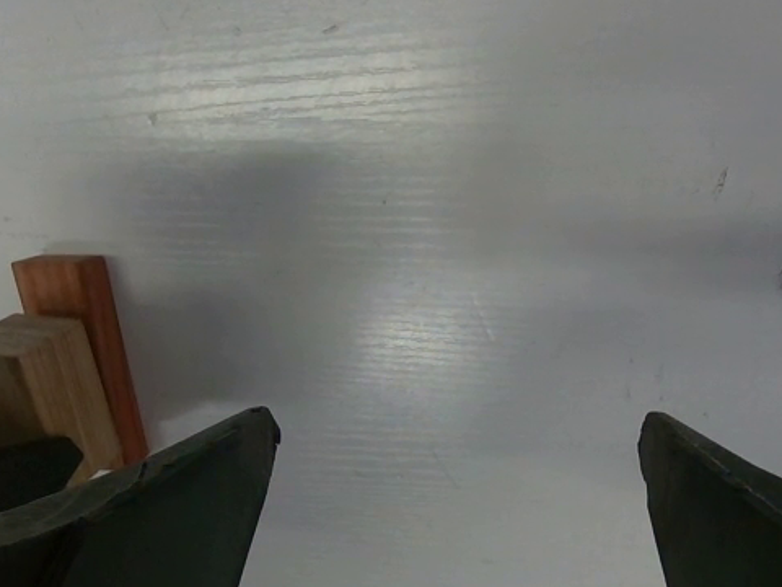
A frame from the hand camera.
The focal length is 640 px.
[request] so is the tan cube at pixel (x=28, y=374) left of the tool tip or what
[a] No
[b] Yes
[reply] [b]
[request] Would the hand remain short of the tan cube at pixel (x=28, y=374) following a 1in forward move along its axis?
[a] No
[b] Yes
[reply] [b]
